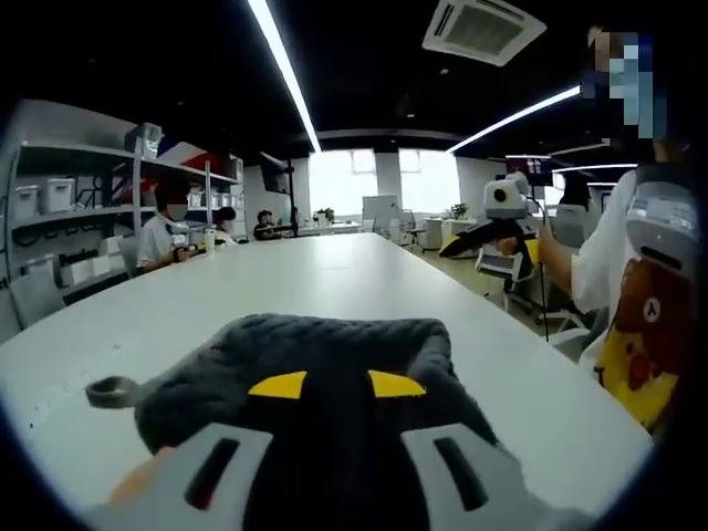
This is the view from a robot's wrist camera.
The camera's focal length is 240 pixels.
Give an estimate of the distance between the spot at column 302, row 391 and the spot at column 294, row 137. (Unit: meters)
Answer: 5.80 m
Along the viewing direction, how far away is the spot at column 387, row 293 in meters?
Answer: 0.43 m
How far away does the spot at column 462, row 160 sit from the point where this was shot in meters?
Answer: 5.77 m
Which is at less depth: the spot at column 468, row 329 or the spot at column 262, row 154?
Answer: the spot at column 468, row 329
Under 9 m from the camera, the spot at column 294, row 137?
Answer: yep
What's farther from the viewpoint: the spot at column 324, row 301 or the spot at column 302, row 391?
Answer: the spot at column 324, row 301
